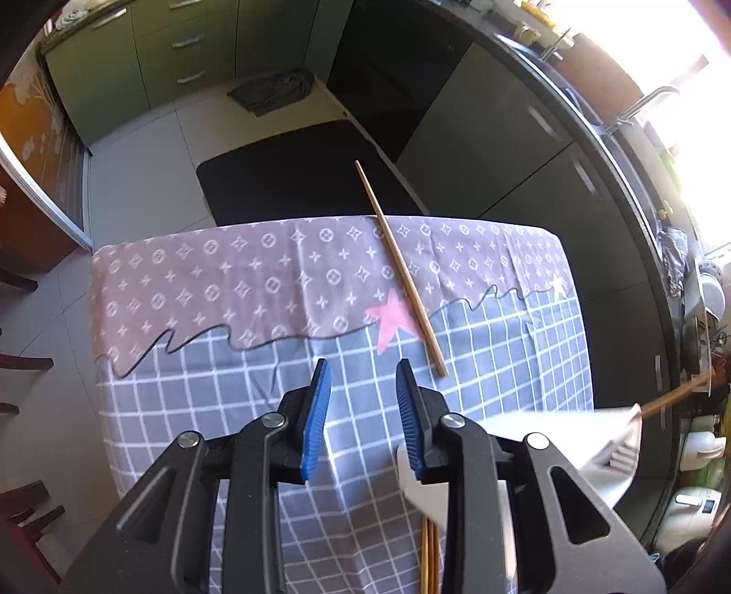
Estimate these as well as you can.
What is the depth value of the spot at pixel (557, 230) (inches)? The spot at pixel (557, 230) sits about 25 in away.
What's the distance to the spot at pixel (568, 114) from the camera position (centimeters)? It's about 42 cm away.
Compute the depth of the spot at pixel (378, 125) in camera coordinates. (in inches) 41 in.
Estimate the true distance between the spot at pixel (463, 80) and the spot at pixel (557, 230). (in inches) ~20 in
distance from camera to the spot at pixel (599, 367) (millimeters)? 656 mm.
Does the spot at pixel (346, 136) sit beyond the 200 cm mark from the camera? No
